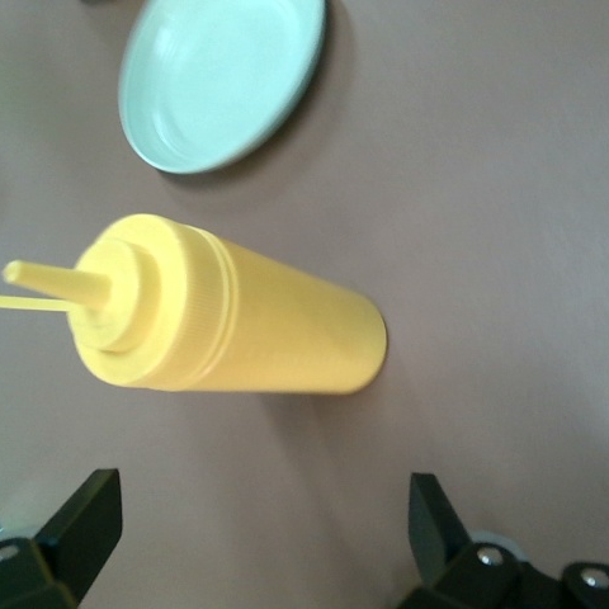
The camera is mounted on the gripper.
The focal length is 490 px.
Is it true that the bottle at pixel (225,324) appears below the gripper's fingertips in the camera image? no
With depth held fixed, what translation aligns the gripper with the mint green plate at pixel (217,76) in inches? 2.2 inches left, 8.5 inches up
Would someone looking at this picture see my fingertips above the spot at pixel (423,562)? yes
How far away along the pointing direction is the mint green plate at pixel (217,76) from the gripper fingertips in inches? 10.1 inches
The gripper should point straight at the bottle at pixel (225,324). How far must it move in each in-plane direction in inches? 0.6 inches left, 2.1 inches up
